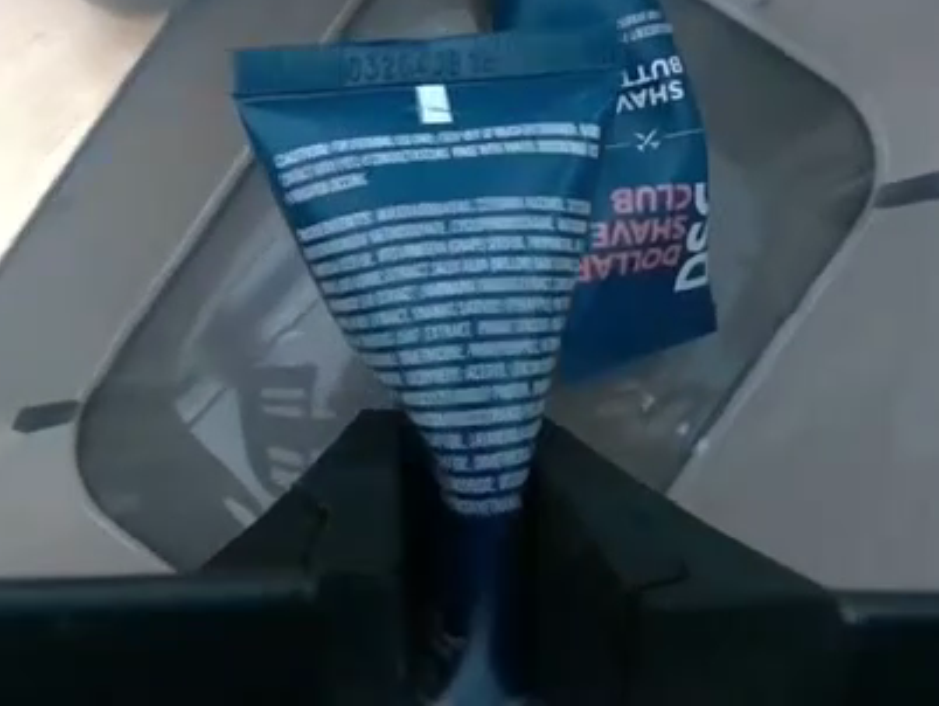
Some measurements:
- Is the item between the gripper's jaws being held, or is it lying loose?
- It is being held, pinched between the two dark jaws.
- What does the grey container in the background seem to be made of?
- Smooth, shiny plastic
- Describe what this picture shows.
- A dark gripper holds a blue tube covered in small white print above a grey container, with another blue Dollar Shave Club tube behind it.
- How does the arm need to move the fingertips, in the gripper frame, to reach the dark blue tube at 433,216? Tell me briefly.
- The dark blue tube at 433,216 is 0.5 centimetres left, 3.6 centimetres up and 2.0 centimetres back.
